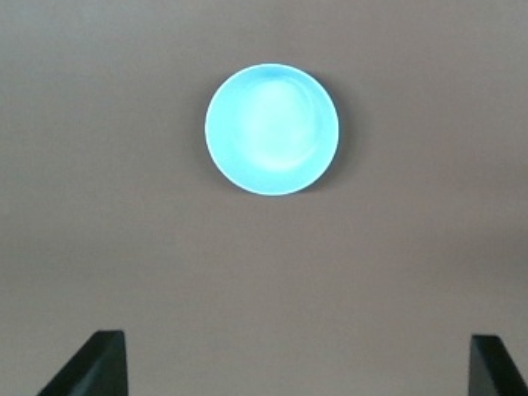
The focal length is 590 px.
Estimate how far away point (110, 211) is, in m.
0.59
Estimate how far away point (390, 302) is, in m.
0.59
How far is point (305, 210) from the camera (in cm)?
58.2
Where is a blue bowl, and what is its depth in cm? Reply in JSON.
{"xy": [273, 131], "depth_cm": 56.6}
